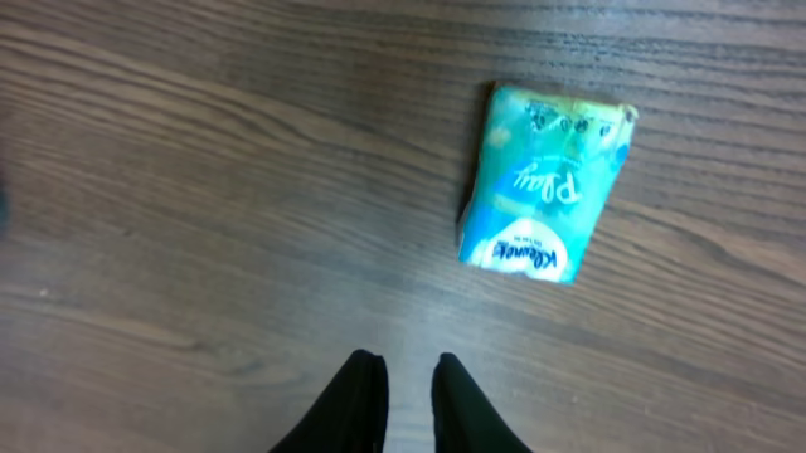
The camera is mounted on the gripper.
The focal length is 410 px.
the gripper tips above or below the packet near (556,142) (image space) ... below
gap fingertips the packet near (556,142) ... 99 millimetres
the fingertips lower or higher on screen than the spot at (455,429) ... higher
